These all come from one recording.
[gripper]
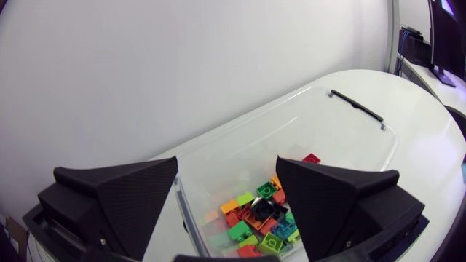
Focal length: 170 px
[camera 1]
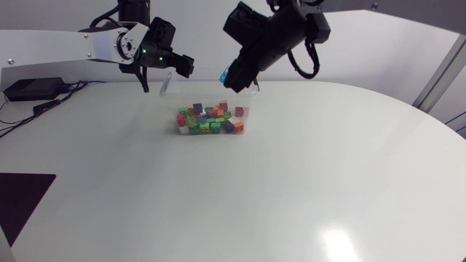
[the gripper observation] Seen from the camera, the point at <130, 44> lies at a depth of 31.5 cm.
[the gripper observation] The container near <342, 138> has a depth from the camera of 25.2 cm.
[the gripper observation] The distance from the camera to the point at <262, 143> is 26.0 cm.
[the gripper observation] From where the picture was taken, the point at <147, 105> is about 41.3 cm away.
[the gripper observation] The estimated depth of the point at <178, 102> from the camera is 44.6 cm.
